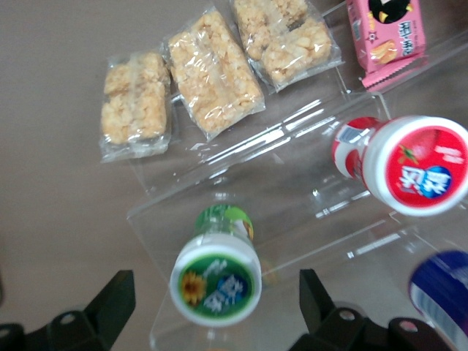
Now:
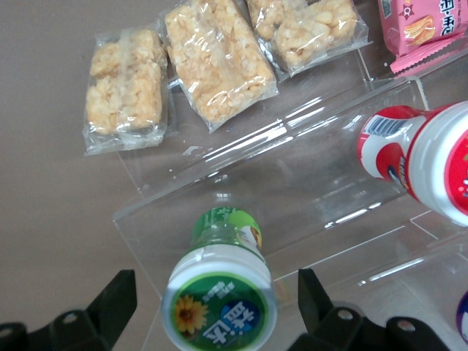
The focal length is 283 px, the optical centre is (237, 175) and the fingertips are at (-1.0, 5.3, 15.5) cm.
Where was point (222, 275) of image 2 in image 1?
[218, 256]
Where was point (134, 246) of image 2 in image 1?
[145, 239]
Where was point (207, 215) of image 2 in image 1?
[206, 211]
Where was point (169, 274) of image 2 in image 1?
[175, 258]
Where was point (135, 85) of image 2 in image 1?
[143, 102]
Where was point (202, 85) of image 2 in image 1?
[201, 100]
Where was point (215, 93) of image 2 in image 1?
[211, 107]
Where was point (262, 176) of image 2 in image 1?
[253, 178]
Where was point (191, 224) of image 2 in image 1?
[193, 219]
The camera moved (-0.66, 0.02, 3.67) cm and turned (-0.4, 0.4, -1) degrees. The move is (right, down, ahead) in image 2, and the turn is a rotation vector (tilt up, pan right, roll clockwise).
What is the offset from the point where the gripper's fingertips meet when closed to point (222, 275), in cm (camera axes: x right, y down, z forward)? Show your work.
Match in image 1: (218, 256)
Lens distortion: small, but the point shifts too little to triangulate reliably
Depth ≈ 12.4 cm
Right of the camera = (x - centre x) × depth / focal length = (222 - 237) × 12.4 / 283 = -0.7 cm
Down from the camera = (y - centre y) × depth / focal length = (275 - 175) × 12.4 / 283 = 4.4 cm
Offset = (right, down, depth) - fingertips = (-0.7, 4.4, 12.4) - (-1.0, 5.3, 15.5) = (0.3, -0.9, -3.1) cm
Would closing now pinch that exact spot? maybe
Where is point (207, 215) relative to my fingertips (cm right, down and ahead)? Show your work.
Match in image 1: (206, 211)
Lens distortion: small
Without the rotation = (206, 211) rotated by (0.4, -0.4, 1) degrees = (203, 208)
Parallax in y = 208 - 215 = -7 px, too small to triangulate
Depth ≈ 19.6 cm
Right of the camera = (x - centre x) × depth / focal length = (207 - 237) × 19.6 / 283 = -2.1 cm
Down from the camera = (y - centre y) × depth / focal length = (215 - 175) × 19.6 / 283 = 2.8 cm
Offset = (right, down, depth) - fingertips = (-2.1, 2.8, 19.6) - (-1.0, 5.3, 15.5) = (-1.1, -2.5, 4.1) cm
Would closing now pinch that exact spot? no
